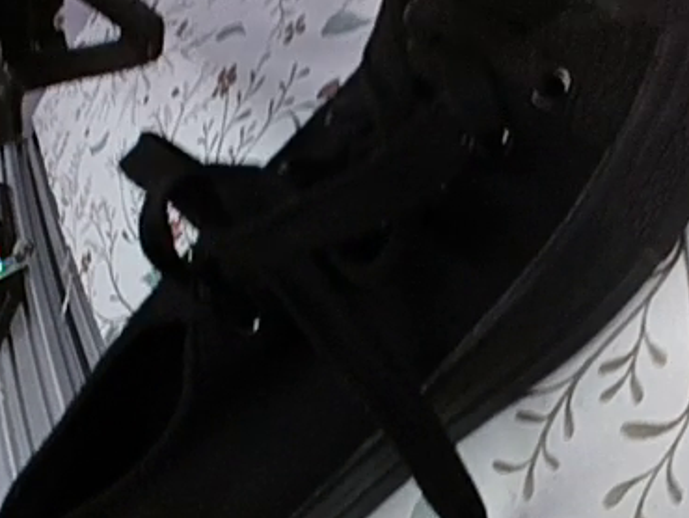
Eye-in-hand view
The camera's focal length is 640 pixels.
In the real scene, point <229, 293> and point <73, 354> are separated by 22.4 cm, point to point.
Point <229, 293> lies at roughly 13.0 cm from the camera.
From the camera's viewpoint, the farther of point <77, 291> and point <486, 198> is point <77, 291>.
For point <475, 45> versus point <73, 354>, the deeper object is point <73, 354>.
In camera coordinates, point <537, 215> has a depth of 11.8 cm.
